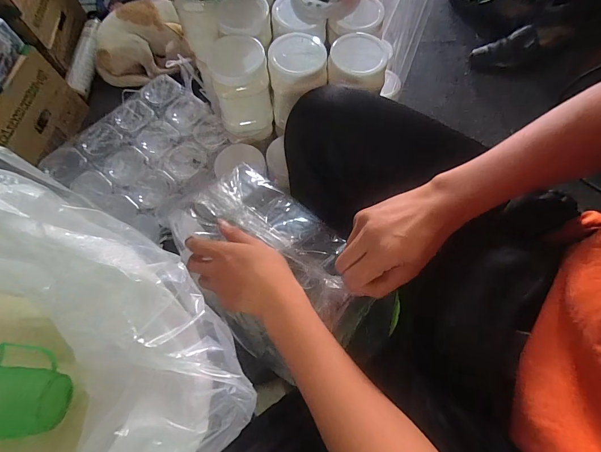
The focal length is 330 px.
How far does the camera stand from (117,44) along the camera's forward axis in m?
0.943

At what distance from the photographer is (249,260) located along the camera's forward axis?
14.47 inches

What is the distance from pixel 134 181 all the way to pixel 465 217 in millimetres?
680

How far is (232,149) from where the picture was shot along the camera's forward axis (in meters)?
0.603

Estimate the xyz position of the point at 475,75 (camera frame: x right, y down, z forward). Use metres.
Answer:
(0.550, -0.472, 1.031)

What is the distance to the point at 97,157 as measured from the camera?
75.1cm

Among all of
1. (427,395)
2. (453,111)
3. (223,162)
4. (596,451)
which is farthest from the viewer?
(453,111)

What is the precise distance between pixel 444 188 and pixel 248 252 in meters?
0.220

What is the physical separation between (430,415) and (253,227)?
0.288 meters

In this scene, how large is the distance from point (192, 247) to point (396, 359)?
272mm

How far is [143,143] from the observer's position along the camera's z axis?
76.9 cm

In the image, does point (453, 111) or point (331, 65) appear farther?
point (453, 111)

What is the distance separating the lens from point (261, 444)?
299 mm

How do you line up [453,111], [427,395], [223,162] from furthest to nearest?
[453,111], [223,162], [427,395]

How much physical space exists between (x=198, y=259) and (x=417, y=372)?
11.20 inches

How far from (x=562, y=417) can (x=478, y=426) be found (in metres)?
0.103

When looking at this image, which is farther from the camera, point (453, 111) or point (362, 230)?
point (453, 111)

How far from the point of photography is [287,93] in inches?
20.95

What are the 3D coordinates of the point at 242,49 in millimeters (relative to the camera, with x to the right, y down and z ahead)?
(-92, -280, 520)

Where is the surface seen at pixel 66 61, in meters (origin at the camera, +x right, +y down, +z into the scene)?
(-0.689, -0.484, 0.966)

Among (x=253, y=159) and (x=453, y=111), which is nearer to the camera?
(x=253, y=159)

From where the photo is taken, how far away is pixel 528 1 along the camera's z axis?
1143mm

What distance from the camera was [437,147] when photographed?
407 millimetres
